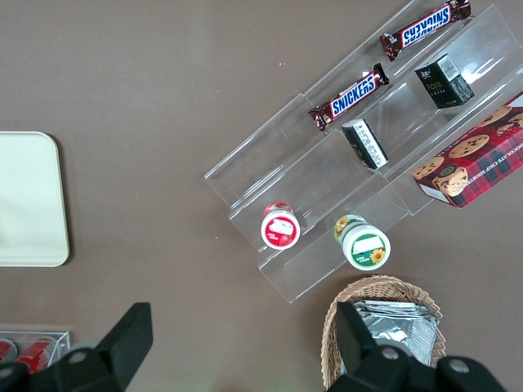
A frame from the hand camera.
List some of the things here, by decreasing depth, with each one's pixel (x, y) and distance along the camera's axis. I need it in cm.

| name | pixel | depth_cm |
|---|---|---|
| wicker basket | [377, 287] | 62.2 |
| clear plastic bin | [316, 181] | 60.2 |
| clear plastic bin | [292, 271] | 59.4 |
| clear plastic stepped rack | [287, 159] | 59.1 |
| clear plastic bin | [292, 131] | 58.2 |
| silver foil package | [412, 327] | 57.7 |
| chocolate bar | [324, 114] | 51.7 |
| chocolate bar | [362, 139] | 42.8 |
| white red-lid container | [280, 229] | 40.0 |
| white green-label container | [365, 247] | 37.1 |

